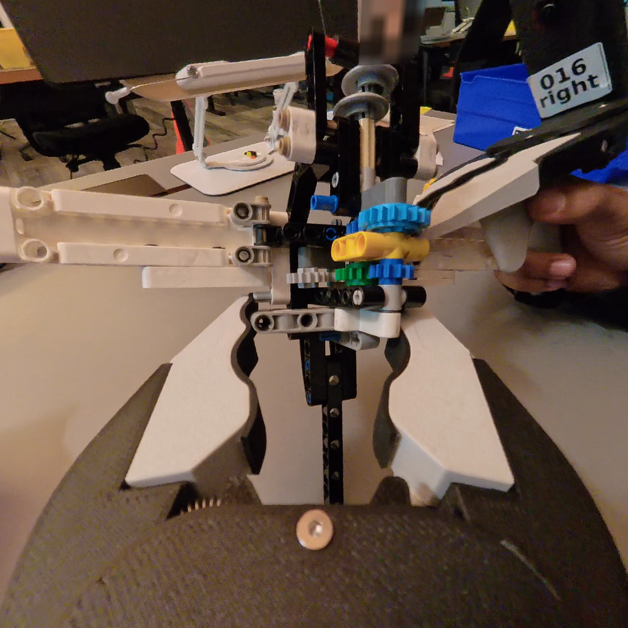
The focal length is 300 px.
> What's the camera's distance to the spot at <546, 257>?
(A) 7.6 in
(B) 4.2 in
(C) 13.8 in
(A)
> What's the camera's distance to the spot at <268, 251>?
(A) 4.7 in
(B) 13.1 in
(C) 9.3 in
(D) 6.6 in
(A)
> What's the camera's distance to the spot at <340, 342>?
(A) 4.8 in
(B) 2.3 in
(A)
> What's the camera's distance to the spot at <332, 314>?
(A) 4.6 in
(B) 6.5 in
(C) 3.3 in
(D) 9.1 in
(A)
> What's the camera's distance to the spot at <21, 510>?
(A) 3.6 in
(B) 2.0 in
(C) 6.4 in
(C)
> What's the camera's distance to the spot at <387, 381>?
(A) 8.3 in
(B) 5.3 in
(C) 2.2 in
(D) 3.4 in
(D)
